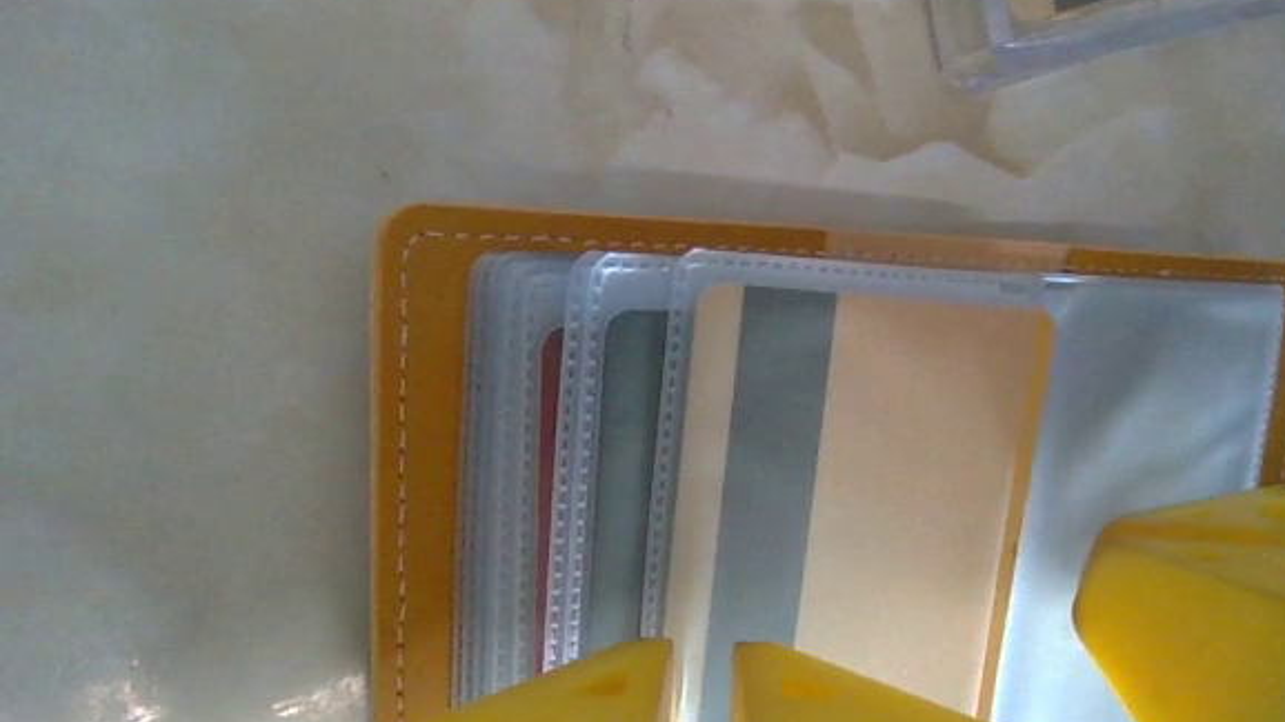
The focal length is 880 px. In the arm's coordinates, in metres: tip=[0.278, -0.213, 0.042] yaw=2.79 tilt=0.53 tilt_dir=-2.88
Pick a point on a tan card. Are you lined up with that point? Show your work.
Tan card: at (890, 492)
Going straight down, the gripper lands at: (634, 608)
Error right in the image: about 0.039 m
Error up in the image: about 0.011 m
Image right, in the arm's axes = (cos(yaw), sin(yaw)) = (cos(2.79), sin(2.79)) = (-0.939, 0.344)
Image up, in the arm's axes = (-sin(yaw), cos(yaw)) = (-0.344, -0.939)
Move = error right * image right + error up * image up = 0.039 * (-0.939, 0.344) + 0.011 * (-0.344, -0.939) = (-0.040, 0.003) m
Goal = tip + move = (0.278, -0.213) + (-0.040, 0.003) = (0.238, -0.210) m
Distance to move = sqrt((-0.040)^2 + 0.003^2) = 0.040 m
Lined up (within 0.02 m)? 0.040 >= 0.02, so no
